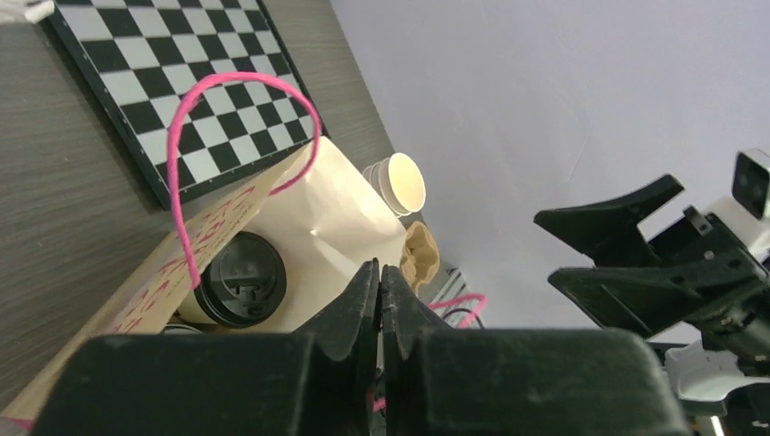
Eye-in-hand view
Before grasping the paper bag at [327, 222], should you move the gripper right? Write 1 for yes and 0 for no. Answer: 0
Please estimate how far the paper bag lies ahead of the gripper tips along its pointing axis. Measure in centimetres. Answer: 13.5 cm
